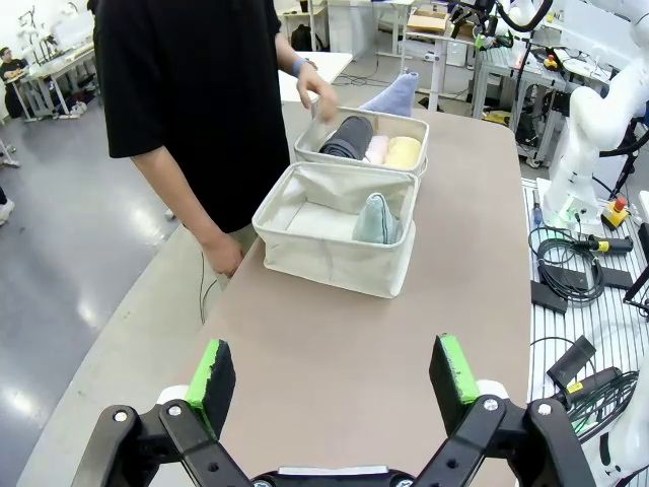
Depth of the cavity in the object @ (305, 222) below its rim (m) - 0.124m
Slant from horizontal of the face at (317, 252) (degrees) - 86°
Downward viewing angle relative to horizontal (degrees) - 47°
